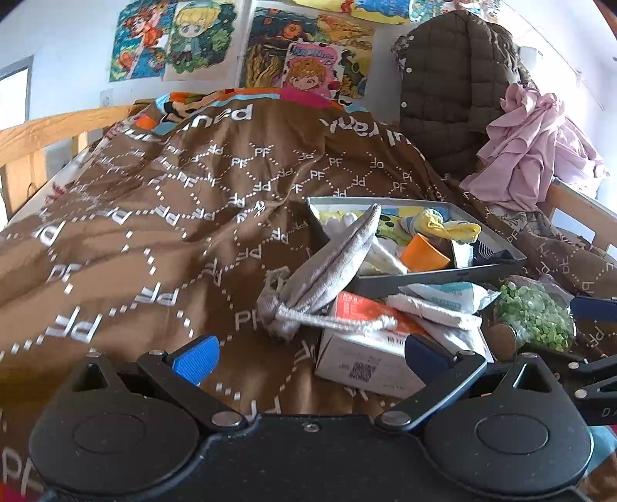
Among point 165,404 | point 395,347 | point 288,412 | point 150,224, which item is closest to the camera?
point 165,404

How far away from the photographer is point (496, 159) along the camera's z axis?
0.575m

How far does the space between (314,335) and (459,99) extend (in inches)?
35.22

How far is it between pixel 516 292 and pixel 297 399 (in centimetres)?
31.5

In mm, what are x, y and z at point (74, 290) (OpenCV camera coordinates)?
(-158, 16, 142)

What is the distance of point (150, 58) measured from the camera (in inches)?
30.01

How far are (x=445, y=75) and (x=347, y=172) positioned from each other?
55.7 centimetres

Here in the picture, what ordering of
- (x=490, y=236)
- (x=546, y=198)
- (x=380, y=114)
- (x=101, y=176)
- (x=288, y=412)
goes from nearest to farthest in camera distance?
(x=288, y=412)
(x=101, y=176)
(x=490, y=236)
(x=546, y=198)
(x=380, y=114)

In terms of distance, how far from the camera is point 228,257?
0.315 m

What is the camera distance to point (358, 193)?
1.963 feet

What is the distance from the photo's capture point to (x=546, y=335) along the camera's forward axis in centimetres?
25.9

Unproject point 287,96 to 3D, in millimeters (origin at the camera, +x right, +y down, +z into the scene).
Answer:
(-69, -469, 696)

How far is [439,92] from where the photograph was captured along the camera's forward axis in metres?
0.759

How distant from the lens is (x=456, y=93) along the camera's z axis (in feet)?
2.361

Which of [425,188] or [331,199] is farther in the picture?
[425,188]

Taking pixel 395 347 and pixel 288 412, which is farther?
pixel 395 347

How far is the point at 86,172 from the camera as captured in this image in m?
0.374

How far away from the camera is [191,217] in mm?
351

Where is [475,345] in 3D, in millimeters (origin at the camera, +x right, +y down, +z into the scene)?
(147, 71, 224)

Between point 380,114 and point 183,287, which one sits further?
point 380,114

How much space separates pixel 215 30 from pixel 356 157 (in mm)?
813

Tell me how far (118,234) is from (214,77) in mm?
984

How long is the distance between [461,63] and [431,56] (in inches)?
4.35
